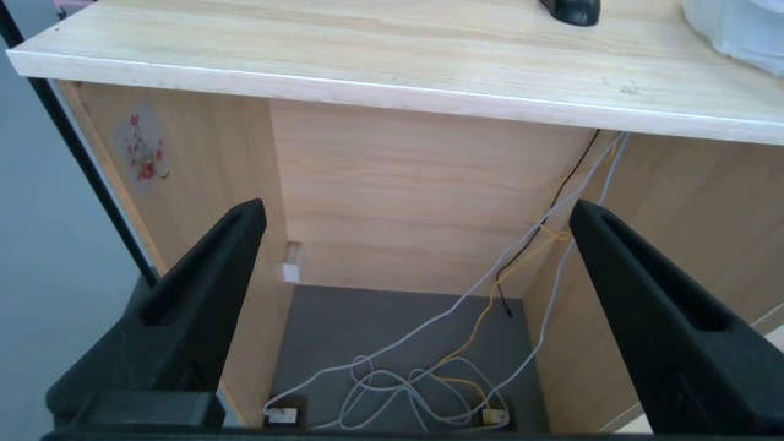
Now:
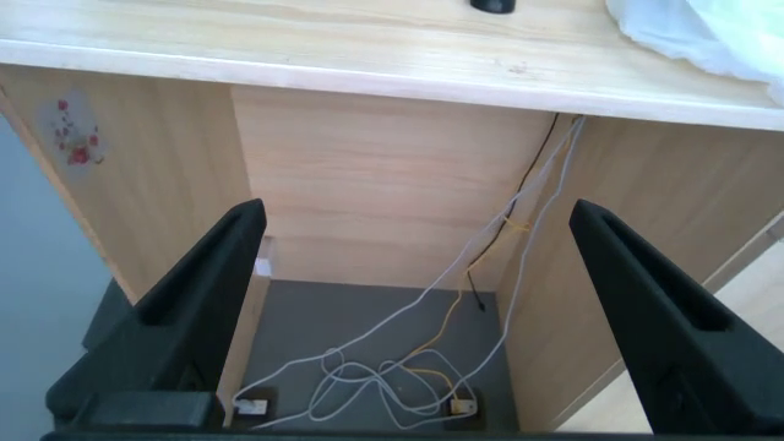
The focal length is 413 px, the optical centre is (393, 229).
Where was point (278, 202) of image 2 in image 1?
[308, 208]
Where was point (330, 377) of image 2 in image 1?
[359, 386]
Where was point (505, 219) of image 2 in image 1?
[540, 227]
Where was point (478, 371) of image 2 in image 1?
[509, 380]
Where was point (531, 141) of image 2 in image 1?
[571, 149]
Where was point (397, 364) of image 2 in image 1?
[427, 372]
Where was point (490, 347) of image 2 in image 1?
[520, 355]
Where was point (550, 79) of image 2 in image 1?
[662, 100]
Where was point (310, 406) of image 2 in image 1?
[341, 414]
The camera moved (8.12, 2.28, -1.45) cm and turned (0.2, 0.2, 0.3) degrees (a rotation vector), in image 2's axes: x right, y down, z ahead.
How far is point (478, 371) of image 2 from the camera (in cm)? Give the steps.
Match in image 1: (509, 380)
Lens distortion: small
Without the rotation = (509, 380) rotated by (-0.2, -0.2, -0.3) degrees = (508, 381)
Shift in x = 508 - 478 = 30 px
Pixels from centre = 508 - 393 = 115 px
Depth = (focal length * move right - pixels from centre * move ahead) / shift = (413 * 8.12 - 115 * (-1.45)) / 30 = (3353.56 - (-166.75)) / 30 = 3520.31 / 30 = 117.3 cm
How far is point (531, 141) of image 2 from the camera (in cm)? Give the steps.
Match in image 1: (571, 149)
Lens distortion: small
Without the rotation = (571, 149) rotated by (-0.2, -0.2, -0.3) degrees = (569, 150)
Shift in x = 569 - 531 = 38 px
Pixels from centre = 569 - 393 = 176 px
Depth = (focal length * move right - pixels from centre * move ahead) / shift = (413 * 8.12 - 176 * (-1.45)) / 38 = (3353.56 - (-255.2)) / 38 = 3608.76 / 38 = 95.0 cm
